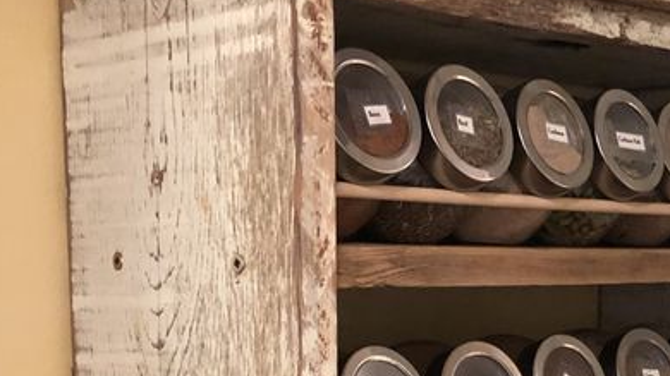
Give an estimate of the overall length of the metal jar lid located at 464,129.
~6 cm
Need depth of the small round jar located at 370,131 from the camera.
~91 cm
